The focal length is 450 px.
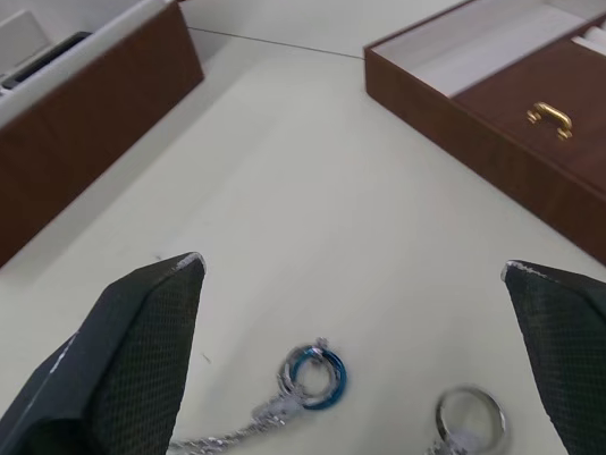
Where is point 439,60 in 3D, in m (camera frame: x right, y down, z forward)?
(0.085, -0.103, 0.272)

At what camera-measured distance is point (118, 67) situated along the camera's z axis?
9.36 inches

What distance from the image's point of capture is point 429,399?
0.142m

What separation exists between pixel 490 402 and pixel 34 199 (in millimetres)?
218

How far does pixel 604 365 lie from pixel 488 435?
7.8 cm

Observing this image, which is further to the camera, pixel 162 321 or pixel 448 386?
pixel 448 386

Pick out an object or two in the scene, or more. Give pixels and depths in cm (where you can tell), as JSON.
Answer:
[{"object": "small gold handle", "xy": [552, 118], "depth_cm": 18.4}, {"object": "blue ring", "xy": [313, 375]}, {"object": "silver ring", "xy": [469, 413]}]

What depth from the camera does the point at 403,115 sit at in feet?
0.785

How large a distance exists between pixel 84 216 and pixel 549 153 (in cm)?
21.8

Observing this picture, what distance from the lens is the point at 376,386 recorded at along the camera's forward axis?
14.8cm

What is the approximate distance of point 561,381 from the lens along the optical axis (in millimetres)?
78

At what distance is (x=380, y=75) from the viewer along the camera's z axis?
0.791 ft

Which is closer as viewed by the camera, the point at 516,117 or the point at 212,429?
the point at 212,429

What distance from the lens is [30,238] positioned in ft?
0.729

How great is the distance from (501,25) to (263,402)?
0.894ft

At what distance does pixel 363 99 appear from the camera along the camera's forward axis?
0.855 ft

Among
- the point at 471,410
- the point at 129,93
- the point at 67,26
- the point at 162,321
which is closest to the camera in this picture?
the point at 162,321

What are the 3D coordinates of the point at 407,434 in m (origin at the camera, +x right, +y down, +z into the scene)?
(0.033, 0.066, 0.137)
